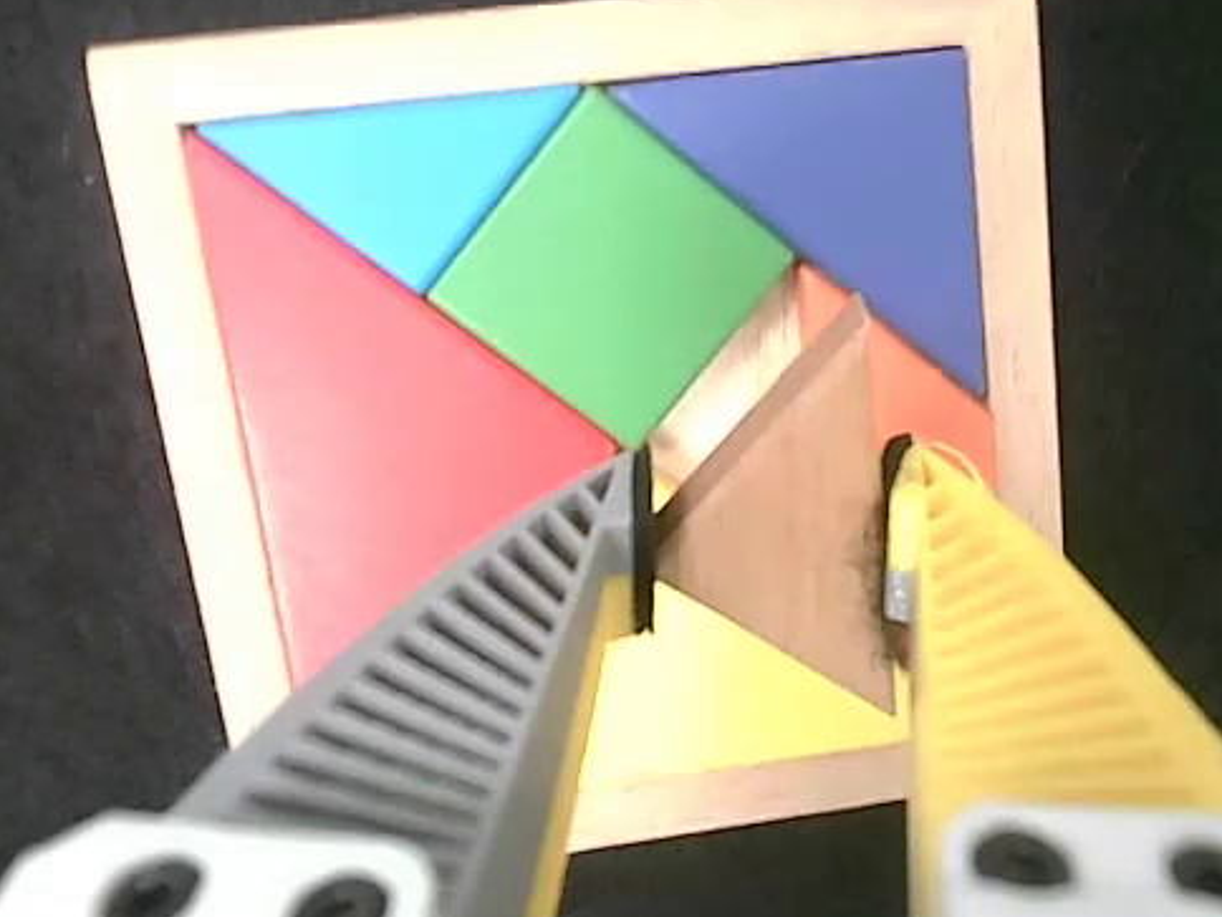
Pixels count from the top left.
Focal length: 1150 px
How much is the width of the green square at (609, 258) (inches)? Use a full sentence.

Width-wise, the green square at (609, 258) comes in at 1.4 in.

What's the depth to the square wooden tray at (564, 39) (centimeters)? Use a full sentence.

The distance from the camera to the square wooden tray at (564, 39) is 15.2 cm.

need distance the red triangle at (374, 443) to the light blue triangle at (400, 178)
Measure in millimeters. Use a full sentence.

The segment joining the red triangle at (374, 443) and the light blue triangle at (400, 178) has a length of 36 mm.

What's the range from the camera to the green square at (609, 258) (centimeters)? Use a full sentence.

The estimated depth of the green square at (609, 258) from the camera is 15.7 cm.

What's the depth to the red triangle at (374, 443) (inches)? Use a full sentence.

Measured from the camera, the red triangle at (374, 443) is 6.2 in away.

